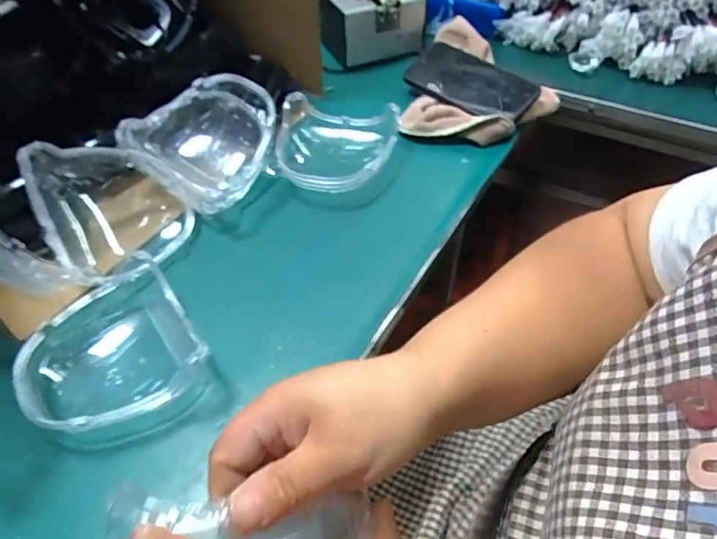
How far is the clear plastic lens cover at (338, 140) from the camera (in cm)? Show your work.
Edges: (276, 142), (397, 142)
Real size ≈ 13.8 cm
Apparent size = 397 - 276 = 121 px
Focal length ≈ 510 px
Depth = focal length * real size / apparent size = 510 * 13.8 / 121 = 58.2 cm
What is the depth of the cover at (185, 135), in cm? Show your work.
Edges: (126, 119), (232, 206)
Real size ≈ 14.9 cm
Apparent size = sqrt((232 - 126)^2 + (206 - 119)^2) = 137 px
Depth = focal length * real size / apparent size = 510 * 14.9 / 137 = 55.5 cm
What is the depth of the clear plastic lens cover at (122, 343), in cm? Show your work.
Edges: (27, 418), (179, 301)
Real size ≈ 15.7 cm
Apparent size = sqrt((179 - 27)^2 + (418 - 301)^2) = 192 px
Depth = focal length * real size / apparent size = 510 * 15.7 / 192 = 41.7 cm
